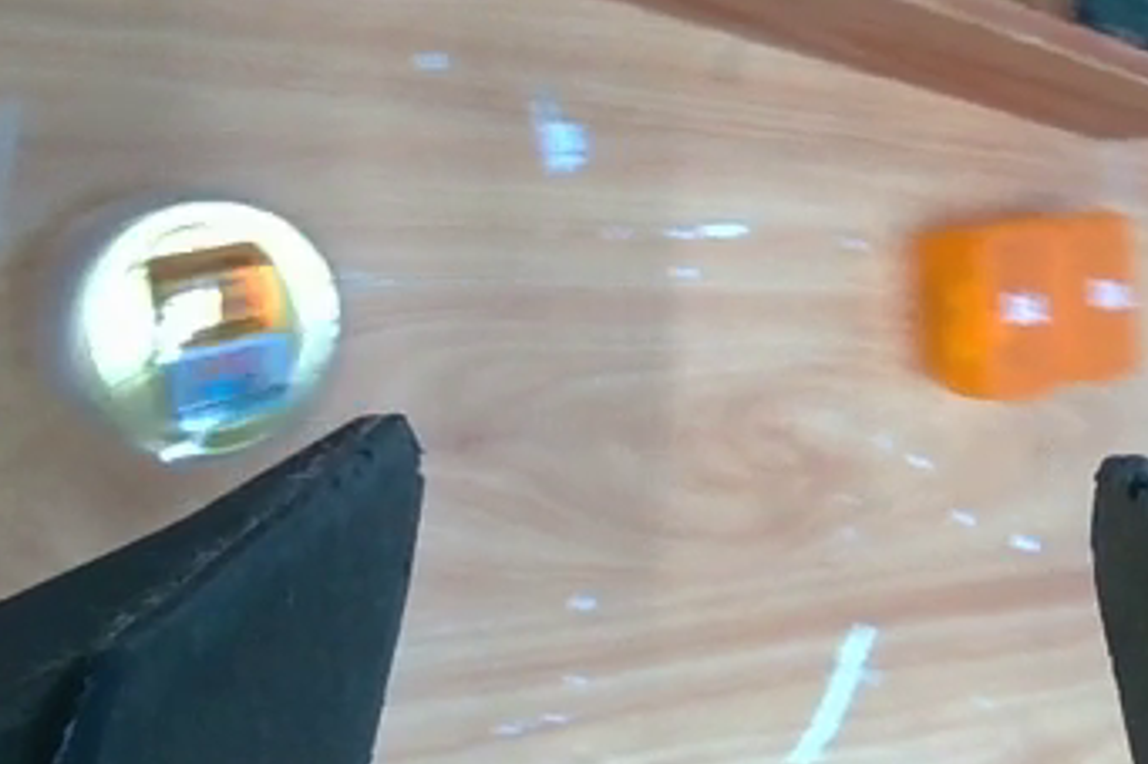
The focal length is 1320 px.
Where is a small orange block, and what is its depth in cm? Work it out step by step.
Location: (1025, 301)
Opposite edges: (1019, 216), (1034, 394)
Size in pixels = √((1034 - 1019)² + (394 - 216)²) = 179 px
True size ≈ 4.1 cm
Depth = focal length × true size / size in pixels = 1320 × 4.1 / 179 = 30.2 cm
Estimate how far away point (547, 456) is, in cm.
24.2
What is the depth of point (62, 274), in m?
0.19
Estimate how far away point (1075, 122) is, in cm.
33.3
